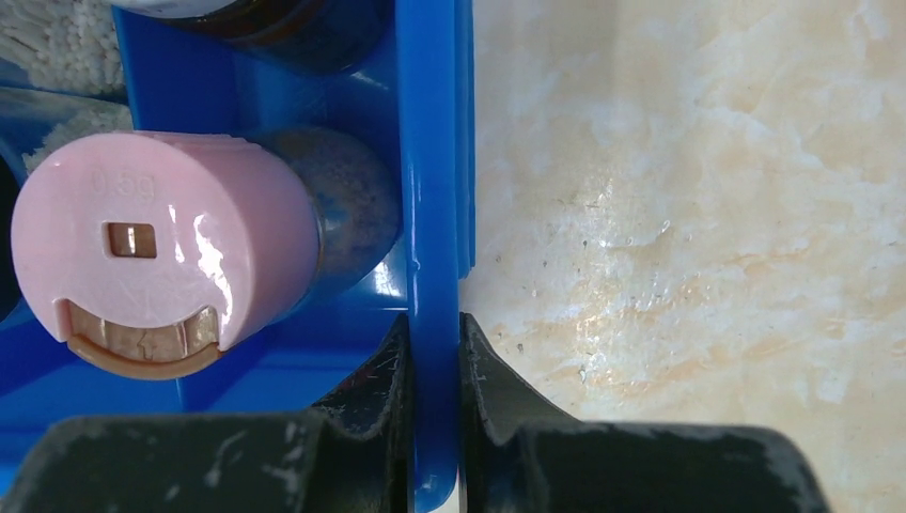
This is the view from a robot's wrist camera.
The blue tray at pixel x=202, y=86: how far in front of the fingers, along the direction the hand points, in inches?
2.6in
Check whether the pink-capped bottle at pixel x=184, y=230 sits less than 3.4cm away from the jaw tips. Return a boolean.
False
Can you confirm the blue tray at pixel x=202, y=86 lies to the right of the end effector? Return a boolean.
False
